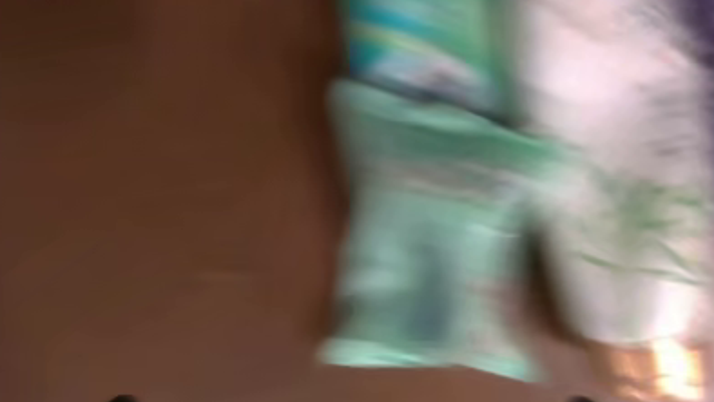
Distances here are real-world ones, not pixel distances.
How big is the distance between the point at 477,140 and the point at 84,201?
190 millimetres

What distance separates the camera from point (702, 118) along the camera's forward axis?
218mm

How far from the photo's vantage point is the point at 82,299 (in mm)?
295

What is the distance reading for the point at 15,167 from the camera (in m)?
0.284

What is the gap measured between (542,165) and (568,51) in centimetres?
4.2

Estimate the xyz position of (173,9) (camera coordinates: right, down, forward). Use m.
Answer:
(-0.082, -0.085, 0.261)

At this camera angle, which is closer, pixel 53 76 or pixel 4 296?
pixel 53 76

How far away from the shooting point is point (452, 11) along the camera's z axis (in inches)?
8.78

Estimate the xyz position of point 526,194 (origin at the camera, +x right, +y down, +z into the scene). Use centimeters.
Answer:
(6.4, -0.2, 22.6)

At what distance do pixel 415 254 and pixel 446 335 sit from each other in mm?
38

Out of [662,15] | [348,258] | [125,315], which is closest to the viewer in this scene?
[662,15]

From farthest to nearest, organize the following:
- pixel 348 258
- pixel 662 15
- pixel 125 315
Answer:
pixel 125 315
pixel 348 258
pixel 662 15

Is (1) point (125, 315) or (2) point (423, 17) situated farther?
(1) point (125, 315)

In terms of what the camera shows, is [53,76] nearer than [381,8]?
No

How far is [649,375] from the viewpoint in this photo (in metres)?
0.256

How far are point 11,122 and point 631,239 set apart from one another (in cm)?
28.2

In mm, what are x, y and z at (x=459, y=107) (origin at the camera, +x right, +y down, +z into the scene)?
(39, -36, 229)

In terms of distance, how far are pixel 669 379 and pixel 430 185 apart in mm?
141

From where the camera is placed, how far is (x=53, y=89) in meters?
0.274

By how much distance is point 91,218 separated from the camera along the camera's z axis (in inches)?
11.24

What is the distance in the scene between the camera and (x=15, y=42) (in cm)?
27.1

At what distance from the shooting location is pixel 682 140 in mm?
221

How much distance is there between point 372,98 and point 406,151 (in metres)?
0.027
